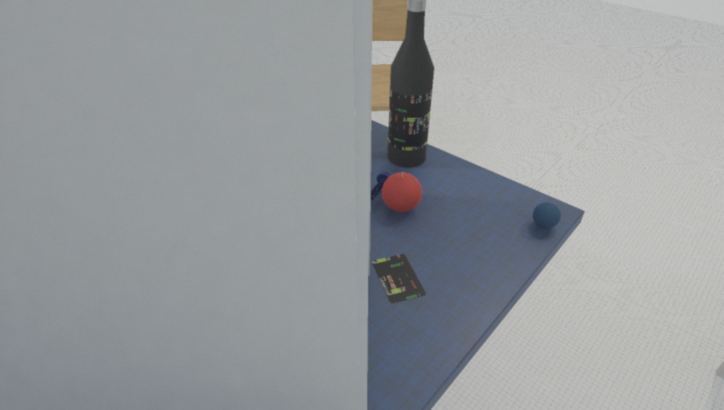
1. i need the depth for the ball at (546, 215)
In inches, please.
30 inches
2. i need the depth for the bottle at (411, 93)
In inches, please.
33 inches
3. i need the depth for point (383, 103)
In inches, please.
80 inches
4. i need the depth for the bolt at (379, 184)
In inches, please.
34 inches
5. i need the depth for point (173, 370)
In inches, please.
18 inches
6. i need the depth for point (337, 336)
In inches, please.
17 inches
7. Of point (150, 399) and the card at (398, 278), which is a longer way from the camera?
the card at (398, 278)
